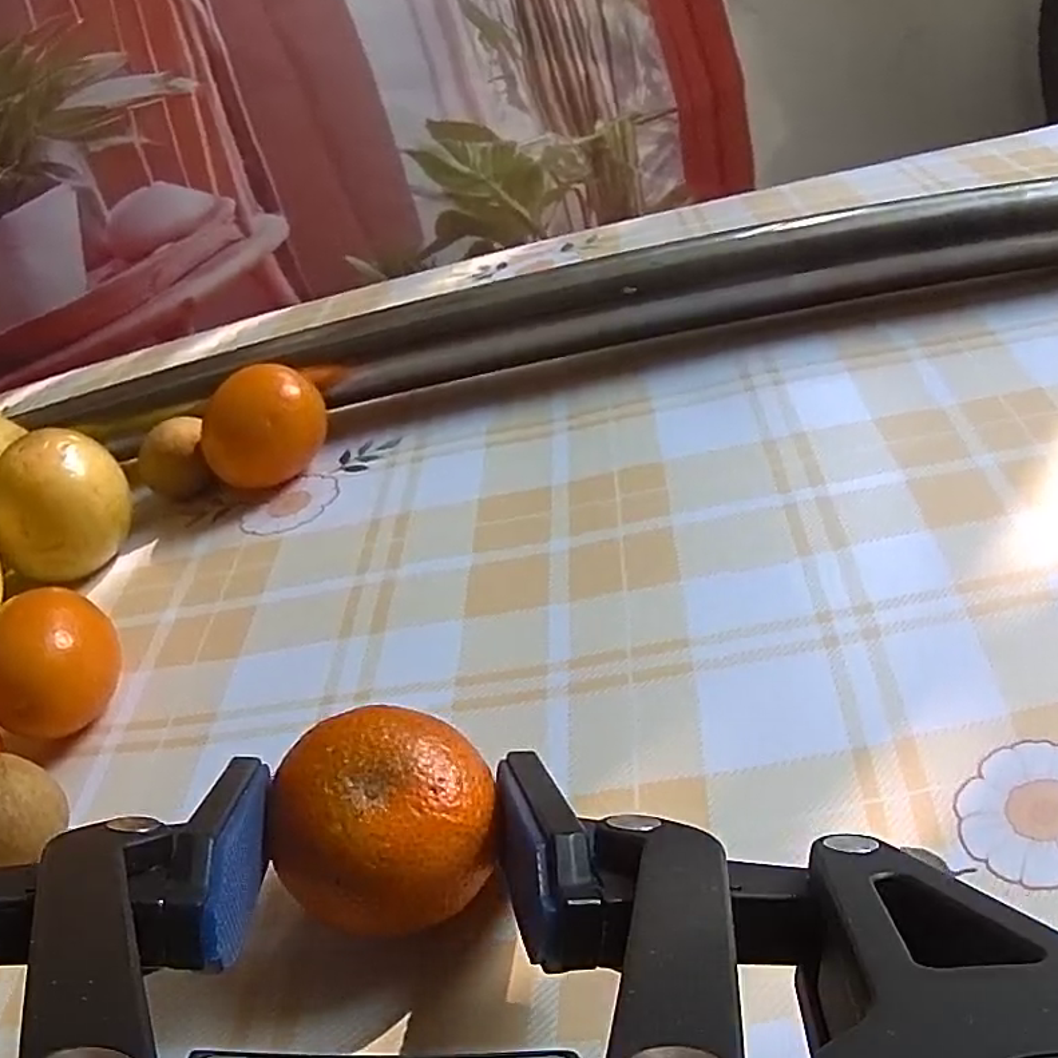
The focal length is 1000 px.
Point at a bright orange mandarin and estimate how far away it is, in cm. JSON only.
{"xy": [380, 809], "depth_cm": 12.2}
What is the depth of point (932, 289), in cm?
26.4
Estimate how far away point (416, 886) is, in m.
0.121
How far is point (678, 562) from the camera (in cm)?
20.8
